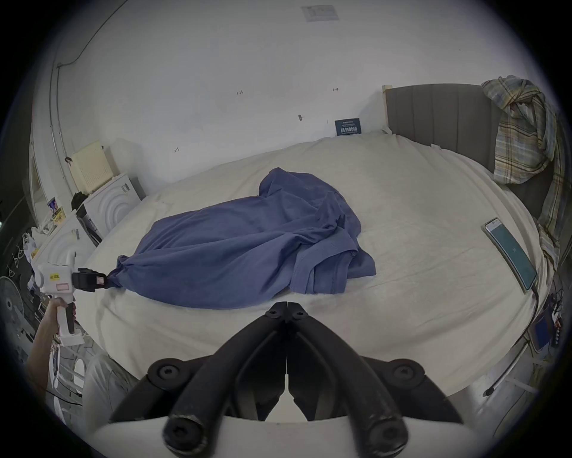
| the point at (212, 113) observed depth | 92.7 centimetres |
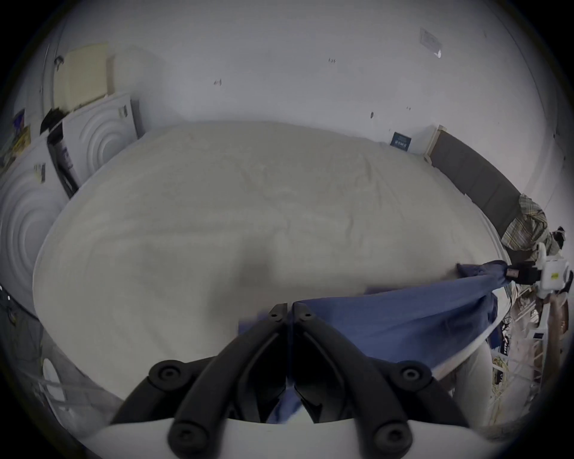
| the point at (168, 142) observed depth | 54.4 centimetres |
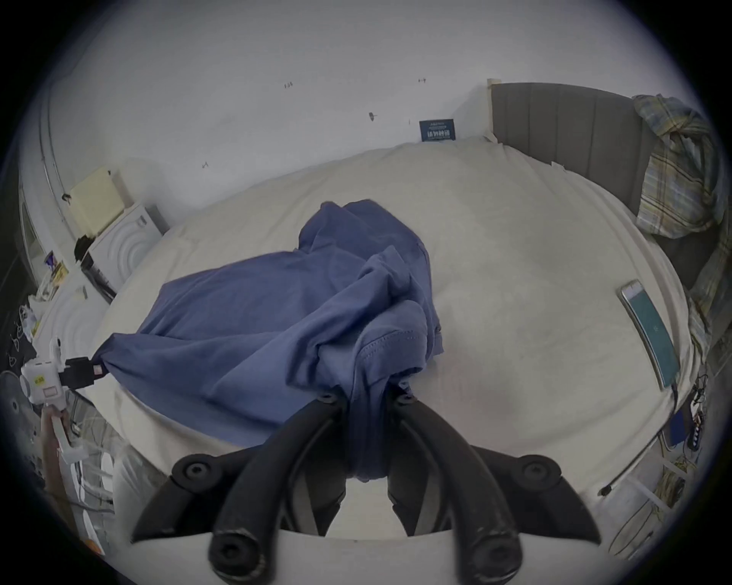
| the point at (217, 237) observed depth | 53.6 centimetres |
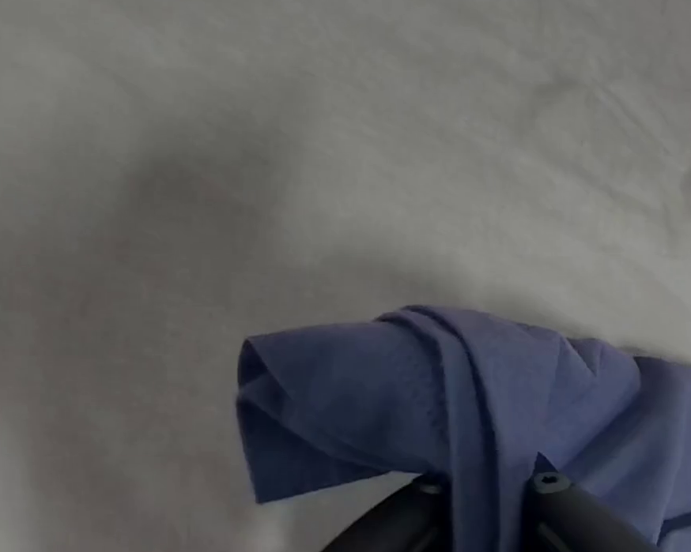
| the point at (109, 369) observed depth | 12.2 centimetres |
